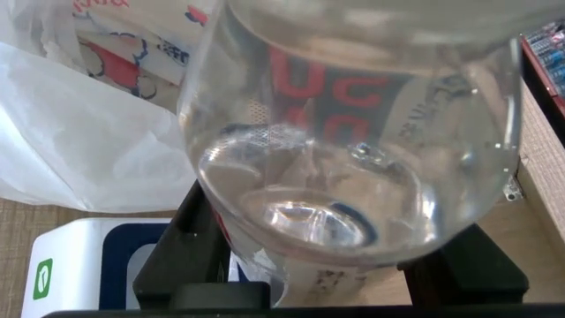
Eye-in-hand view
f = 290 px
Along the viewing direction, how far away is pixel (183, 15)? 11.2 inches
What is the depth value of pixel (552, 276)? 9.1 inches
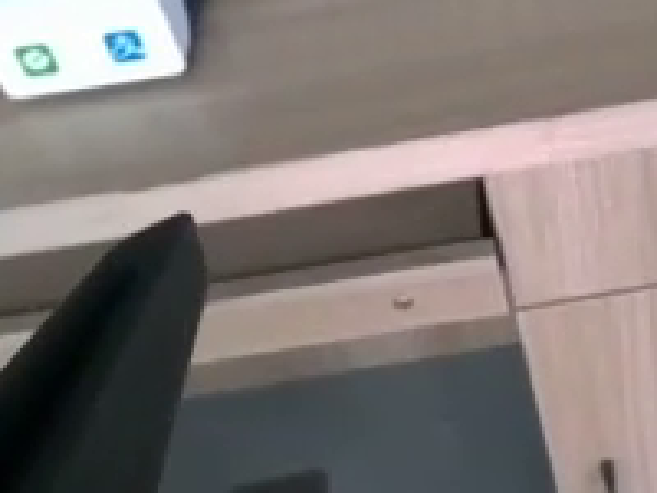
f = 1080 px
Along the viewing direction, how far away is pixel (300, 307)? 24.0 inches
What is the depth value of pixel (471, 21)? 21.9 inches
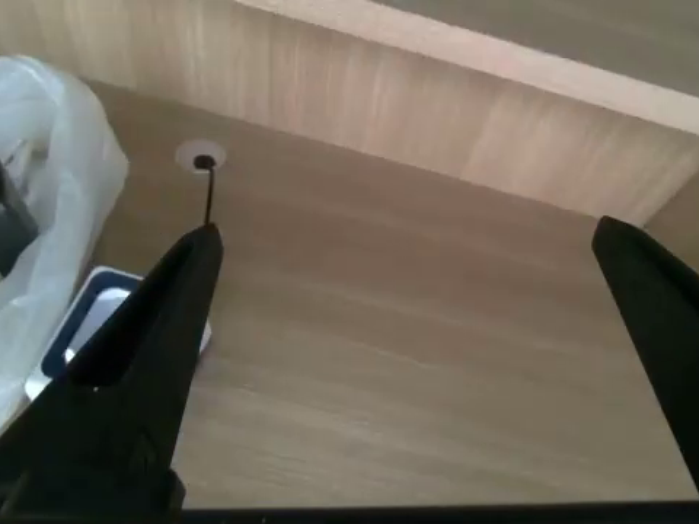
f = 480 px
Along the viewing direction, how far away is pixel (513, 112)? 21.0 inches
What is the depth value of pixel (61, 184)? 16.2 inches
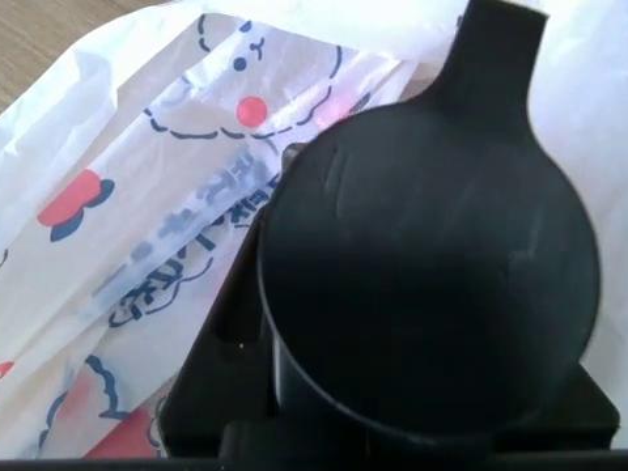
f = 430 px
Along the viewing direction, how far away is pixel (326, 89)? 7.4 inches
What is the depth value of the bag at (96, 249)? 6.6 inches
